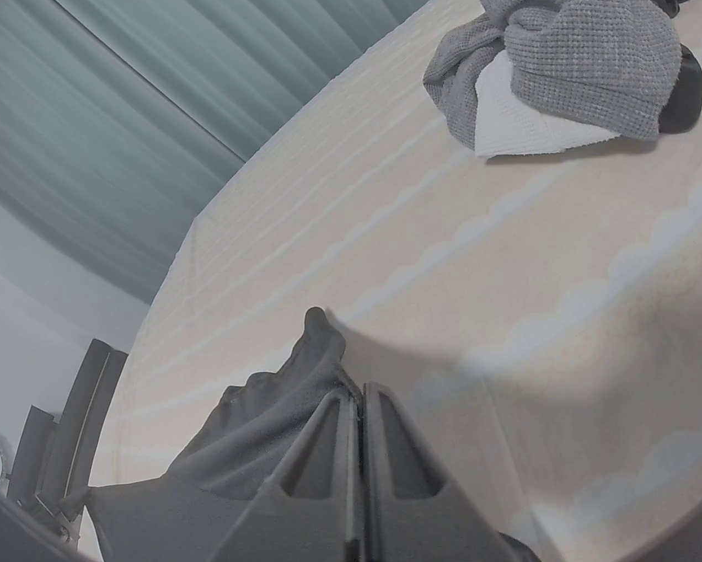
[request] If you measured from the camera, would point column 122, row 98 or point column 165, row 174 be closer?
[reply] point column 122, row 98
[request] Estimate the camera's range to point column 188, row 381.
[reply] 14.1 inches
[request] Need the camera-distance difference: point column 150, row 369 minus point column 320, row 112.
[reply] -5.0 inches
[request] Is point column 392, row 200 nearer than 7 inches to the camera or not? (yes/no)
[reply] no
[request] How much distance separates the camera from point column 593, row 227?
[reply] 4.6 inches
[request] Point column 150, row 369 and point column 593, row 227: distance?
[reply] 28.2 inches
